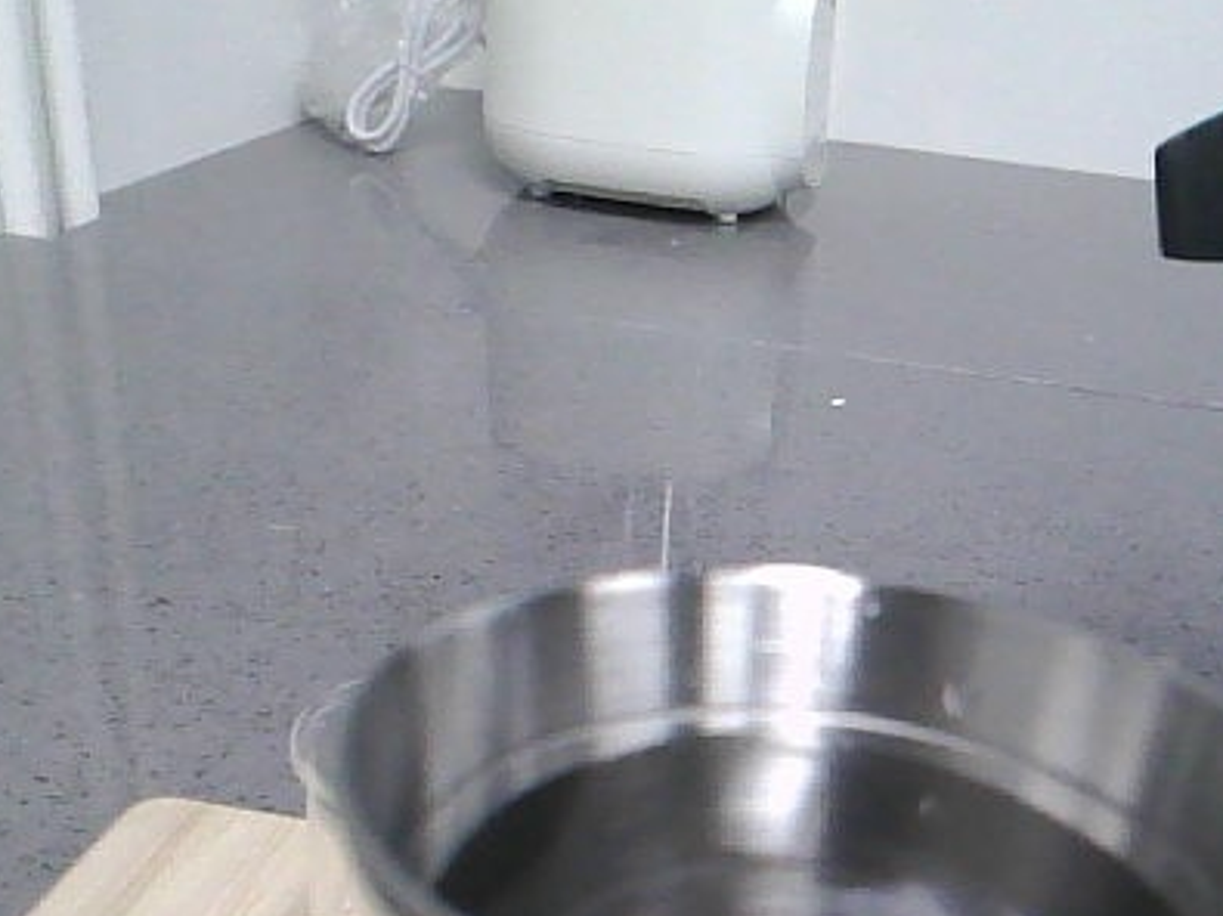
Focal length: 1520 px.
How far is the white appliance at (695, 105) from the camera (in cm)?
92.7
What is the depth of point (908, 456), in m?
0.628
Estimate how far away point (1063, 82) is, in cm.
119.8
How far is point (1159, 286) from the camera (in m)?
0.930
